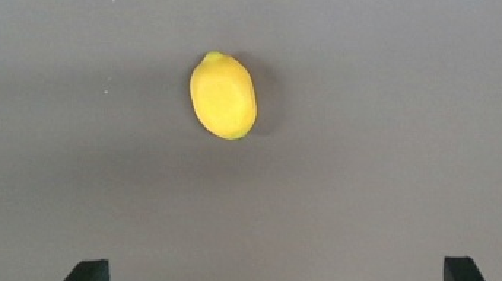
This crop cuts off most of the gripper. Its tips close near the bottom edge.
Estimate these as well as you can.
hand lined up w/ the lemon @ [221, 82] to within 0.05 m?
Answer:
No
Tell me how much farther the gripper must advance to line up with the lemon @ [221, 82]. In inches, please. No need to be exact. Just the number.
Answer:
15
